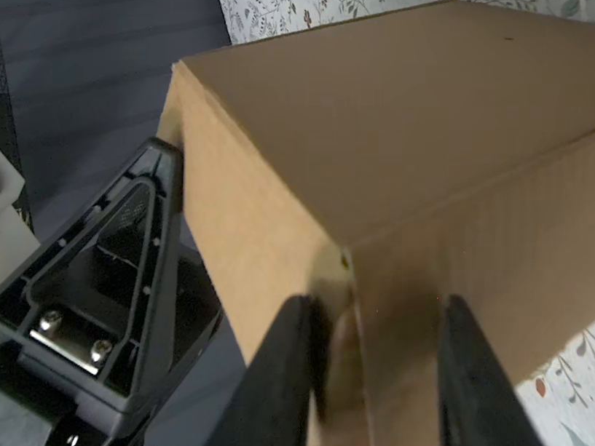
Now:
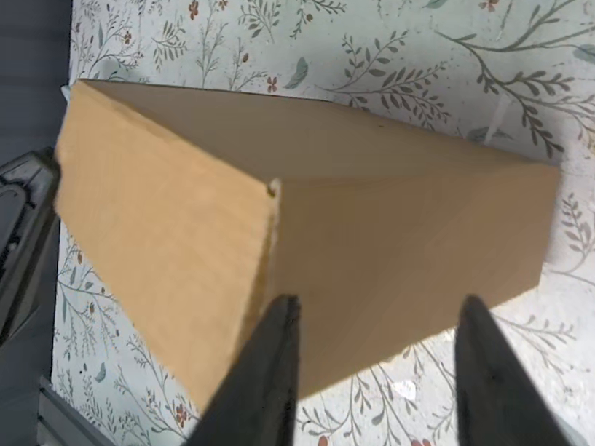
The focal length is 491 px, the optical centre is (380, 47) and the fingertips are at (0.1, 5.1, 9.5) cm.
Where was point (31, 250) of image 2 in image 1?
[173, 240]
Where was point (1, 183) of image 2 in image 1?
[130, 179]
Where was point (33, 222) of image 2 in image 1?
[168, 212]
